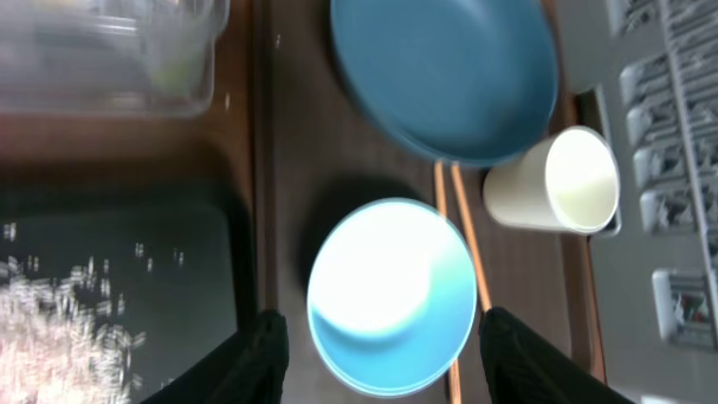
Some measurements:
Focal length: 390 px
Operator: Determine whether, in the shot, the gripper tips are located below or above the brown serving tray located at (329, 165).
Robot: below
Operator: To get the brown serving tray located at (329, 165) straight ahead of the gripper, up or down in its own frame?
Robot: down
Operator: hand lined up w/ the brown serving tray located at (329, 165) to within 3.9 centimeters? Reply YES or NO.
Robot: NO
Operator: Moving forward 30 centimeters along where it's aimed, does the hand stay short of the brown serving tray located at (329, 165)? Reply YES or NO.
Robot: NO
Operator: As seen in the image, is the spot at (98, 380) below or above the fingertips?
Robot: below
